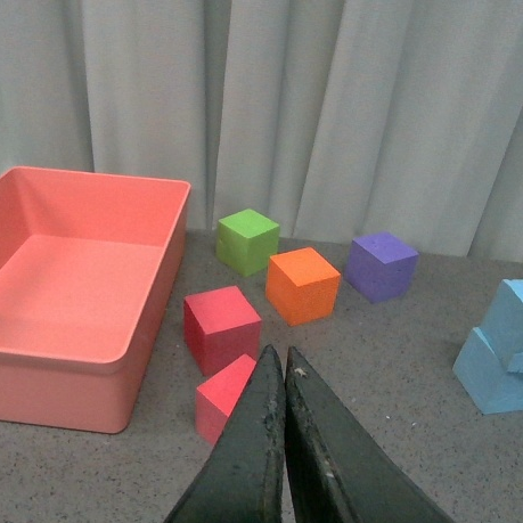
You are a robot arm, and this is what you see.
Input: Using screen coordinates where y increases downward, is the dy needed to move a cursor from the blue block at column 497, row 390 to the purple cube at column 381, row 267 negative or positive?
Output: negative
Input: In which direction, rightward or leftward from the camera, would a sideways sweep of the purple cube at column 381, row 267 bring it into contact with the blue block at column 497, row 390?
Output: rightward
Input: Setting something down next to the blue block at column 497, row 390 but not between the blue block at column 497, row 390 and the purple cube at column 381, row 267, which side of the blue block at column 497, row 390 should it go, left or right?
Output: right
